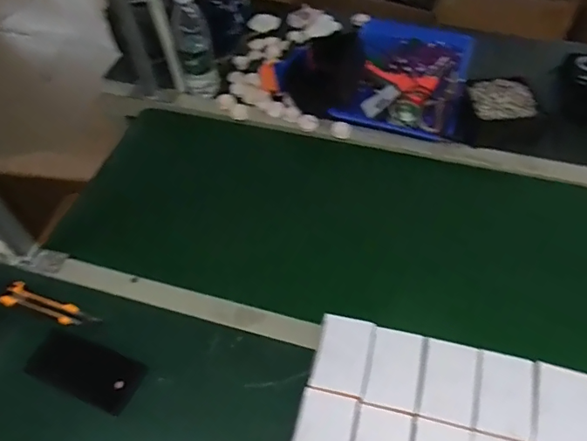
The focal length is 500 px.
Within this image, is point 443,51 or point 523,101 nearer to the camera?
point 523,101

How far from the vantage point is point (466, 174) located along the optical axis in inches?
46.44

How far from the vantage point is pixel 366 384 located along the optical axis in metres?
0.58

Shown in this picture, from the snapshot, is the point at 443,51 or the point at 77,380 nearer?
the point at 77,380

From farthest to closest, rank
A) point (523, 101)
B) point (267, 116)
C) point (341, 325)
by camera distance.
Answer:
point (267, 116)
point (523, 101)
point (341, 325)

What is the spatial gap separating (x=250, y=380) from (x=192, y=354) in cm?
9.7

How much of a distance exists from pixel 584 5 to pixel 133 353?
1421 millimetres

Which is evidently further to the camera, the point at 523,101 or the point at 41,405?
the point at 523,101

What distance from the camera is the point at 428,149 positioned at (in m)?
1.01

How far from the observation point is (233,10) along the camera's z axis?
1240 mm

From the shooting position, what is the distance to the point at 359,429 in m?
0.55

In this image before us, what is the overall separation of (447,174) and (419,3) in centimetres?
116.6

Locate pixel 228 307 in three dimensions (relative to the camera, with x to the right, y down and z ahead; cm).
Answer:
(-10.2, 13.7, 78.0)

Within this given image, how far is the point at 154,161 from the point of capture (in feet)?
3.47

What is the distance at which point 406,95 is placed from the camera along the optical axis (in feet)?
3.26

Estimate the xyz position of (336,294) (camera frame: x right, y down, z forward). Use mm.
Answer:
(101, 175, 1158)

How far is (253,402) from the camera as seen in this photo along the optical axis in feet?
2.25

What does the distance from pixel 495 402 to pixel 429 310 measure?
26.98 inches

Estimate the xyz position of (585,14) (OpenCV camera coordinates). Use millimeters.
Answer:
(799, -562, 1337)

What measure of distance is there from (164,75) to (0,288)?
1.877ft

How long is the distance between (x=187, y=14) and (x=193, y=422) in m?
0.75

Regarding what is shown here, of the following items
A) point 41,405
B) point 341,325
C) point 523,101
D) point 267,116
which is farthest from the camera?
point 267,116

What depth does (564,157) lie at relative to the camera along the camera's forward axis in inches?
38.62
